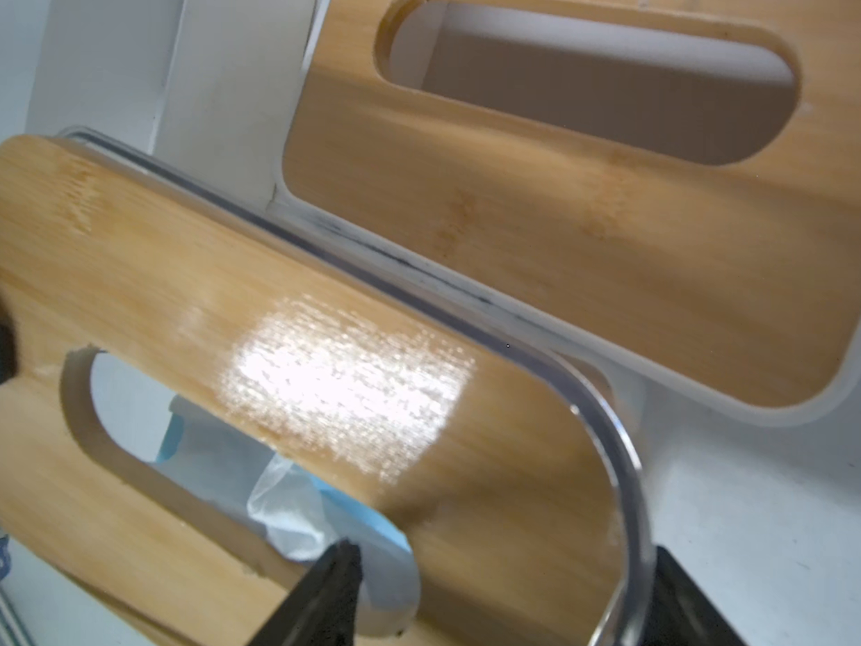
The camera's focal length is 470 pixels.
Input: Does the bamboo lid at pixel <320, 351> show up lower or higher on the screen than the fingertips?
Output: Higher
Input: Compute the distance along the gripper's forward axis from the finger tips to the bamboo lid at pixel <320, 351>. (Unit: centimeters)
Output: 1.9cm
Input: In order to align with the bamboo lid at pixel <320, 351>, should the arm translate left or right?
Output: Left
